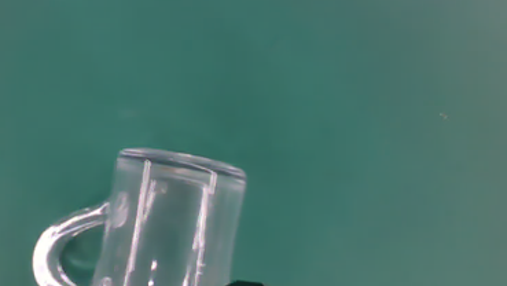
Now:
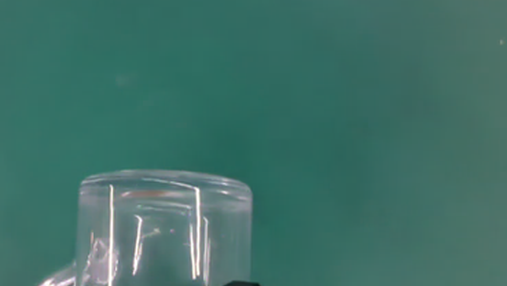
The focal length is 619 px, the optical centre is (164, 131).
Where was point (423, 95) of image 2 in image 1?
[419, 264]
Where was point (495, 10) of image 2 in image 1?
[491, 195]
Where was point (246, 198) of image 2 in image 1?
out of view
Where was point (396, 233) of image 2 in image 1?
out of view
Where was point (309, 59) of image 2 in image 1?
[319, 214]
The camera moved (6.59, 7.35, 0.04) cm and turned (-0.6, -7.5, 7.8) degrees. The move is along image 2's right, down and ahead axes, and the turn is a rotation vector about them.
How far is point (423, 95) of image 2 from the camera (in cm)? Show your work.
Match in image 1: (419, 264)
Lens distortion: small
With the camera's turn undone = (419, 264) rotated by (0.6, 7.5, -7.8) degrees = (536, 222)
Shift in y = 222 - 95 = 127 px
Pixels from centre = 222 - 131 = 91 px
Depth = (focal length * move down - pixels from centre * move ahead) / shift = (619 * 7.35 - 91 * 0.04) / 127 = (4549.65 - 3.64) / 127 = 4546.01 / 127 = 35.8 cm
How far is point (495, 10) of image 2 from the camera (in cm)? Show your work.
Match in image 1: (491, 195)
Lens distortion: small
With the camera's turn undone = (491, 195) rotated by (0.6, 7.5, -7.8) degrees = (608, 139)
Shift in y = 139 - 10 = 129 px
Pixels from centre = 139 - 131 = 8 px
Depth = (focal length * move down - pixels from centre * move ahead) / shift = (619 * 7.35 - 8 * 0.04) / 129 = (4549.65 - 0.32) / 129 = 4549.33 / 129 = 35.3 cm
